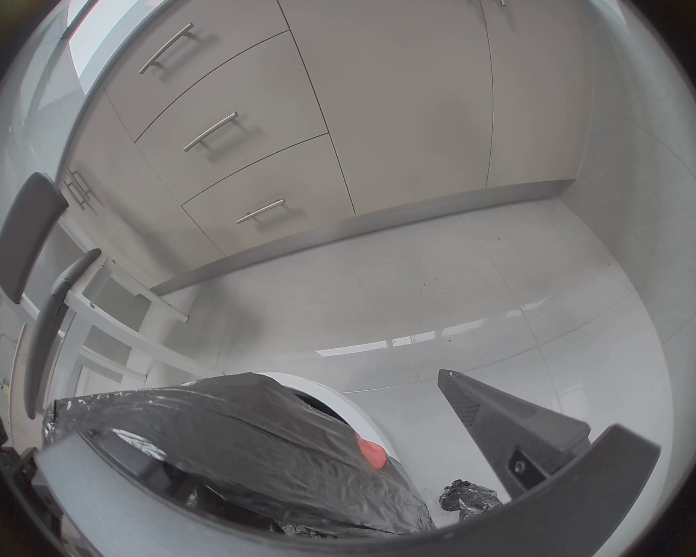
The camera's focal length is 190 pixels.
Looking through the camera, pixel (231,162) is about 364 millimetres away.
In the comparison between pixel (185,334) and pixel (475,159), the closer to the camera is pixel (475,159).
The distance from the camera to pixel (408,199) is 475 millimetres.
From where the picture was taken, pixel (511,262) is about 416 millimetres away.
In camera coordinates, pixel (509,166) has a depth of 381 millimetres.
The depth of pixel (231,336) is 524 millimetres.
The segment joining pixel (475,159) and pixel (231,162) has a length of 582 millimetres.
